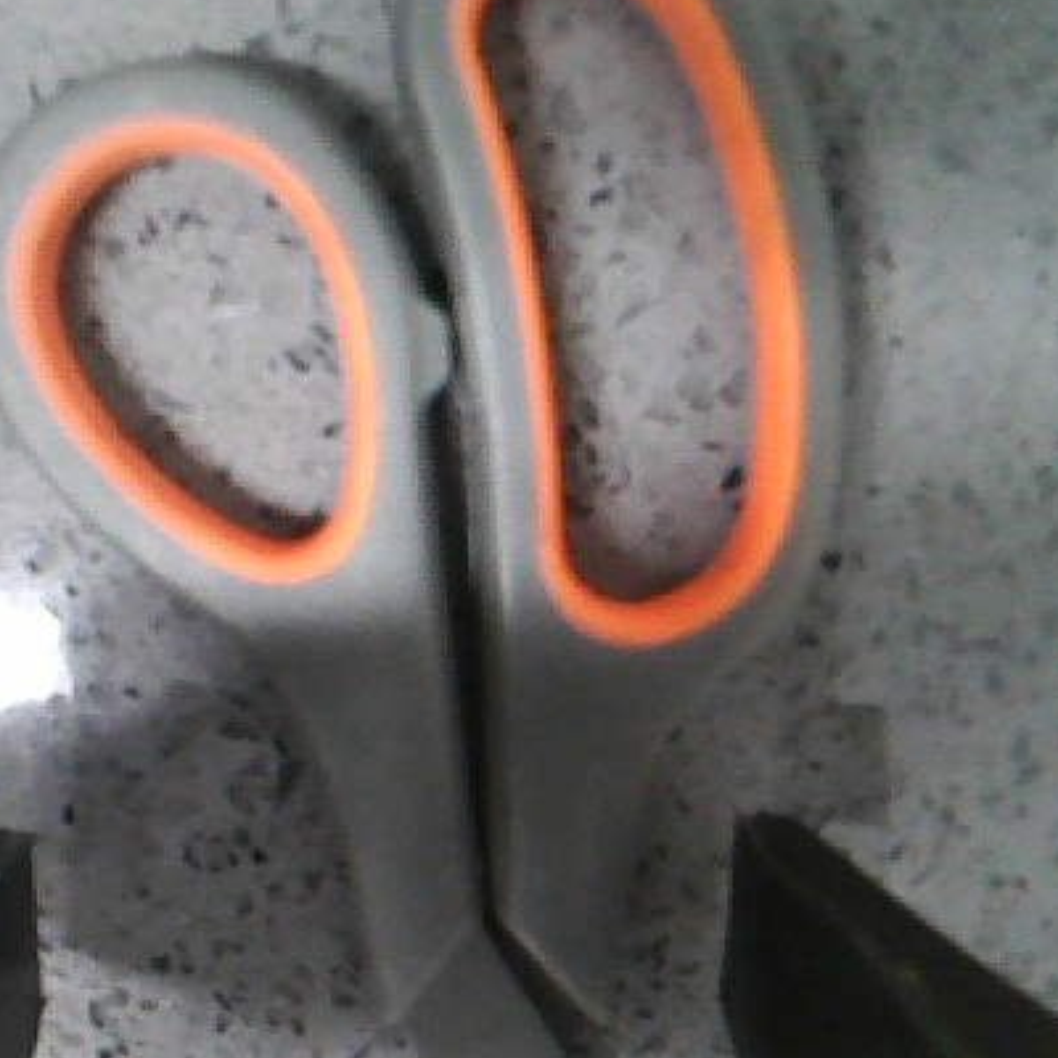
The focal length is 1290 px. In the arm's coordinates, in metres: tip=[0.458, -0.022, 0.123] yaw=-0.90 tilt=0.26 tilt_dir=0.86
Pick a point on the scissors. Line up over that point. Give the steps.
Scissors: pixel (495, 855)
Spot straight below the gripper: (396, 884)
Offset right in the image: about 0.010 m
Offset up in the image: about 0.003 m
Image right, in the arm's axes = (cos(yaw), sin(yaw)) = (cos(-0.90), sin(-0.90)) = (0.622, -0.783)
Image up, in the arm's axes = (-sin(yaw), cos(yaw)) = (0.783, 0.622)
Move = offset right * image right + offset up * image up = 0.010 * (0.622, -0.783) + 0.003 * (0.783, 0.622) = (0.009, -0.006) m
New position = tip + move = (0.458, -0.022) + (0.009, -0.006) = (0.467, -0.028) m
Length of the move = sqrt(0.009^2 + (-0.006)^2) = 0.011 m
Lined up before the move (within 0.02 m)? 0.011 < 0.02, so yes
